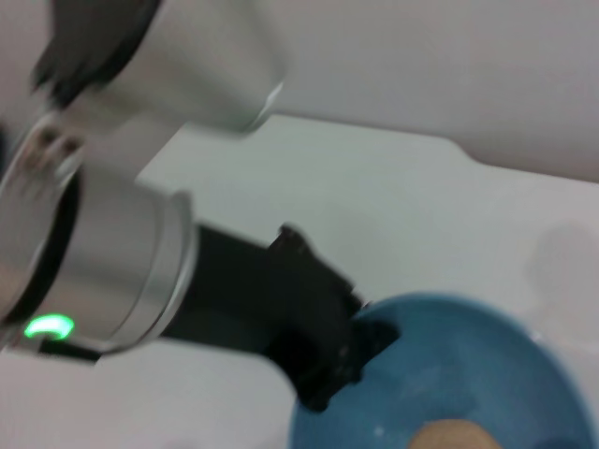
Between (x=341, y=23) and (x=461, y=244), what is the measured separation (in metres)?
0.209

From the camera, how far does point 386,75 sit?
0.504 metres

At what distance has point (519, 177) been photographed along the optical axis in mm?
473

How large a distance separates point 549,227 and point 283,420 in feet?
0.811

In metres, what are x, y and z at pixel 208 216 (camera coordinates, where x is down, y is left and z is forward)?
(-0.010, 0.102, 0.591)

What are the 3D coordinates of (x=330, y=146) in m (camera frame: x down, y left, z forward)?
(-0.082, -0.026, 0.585)

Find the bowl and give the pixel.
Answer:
(440, 374)

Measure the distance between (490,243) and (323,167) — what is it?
7.56 inches

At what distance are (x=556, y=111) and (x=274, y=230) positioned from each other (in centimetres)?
26.1

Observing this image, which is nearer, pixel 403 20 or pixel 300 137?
pixel 403 20

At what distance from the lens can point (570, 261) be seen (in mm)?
409

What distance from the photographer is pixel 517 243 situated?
43.4 centimetres

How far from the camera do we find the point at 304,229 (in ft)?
1.724

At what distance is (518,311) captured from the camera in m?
0.401

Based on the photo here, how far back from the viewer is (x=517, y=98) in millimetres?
454

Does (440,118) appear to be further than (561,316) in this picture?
Yes

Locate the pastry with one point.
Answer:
(453, 436)

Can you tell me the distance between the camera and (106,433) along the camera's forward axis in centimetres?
48.1

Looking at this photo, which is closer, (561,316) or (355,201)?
(561,316)
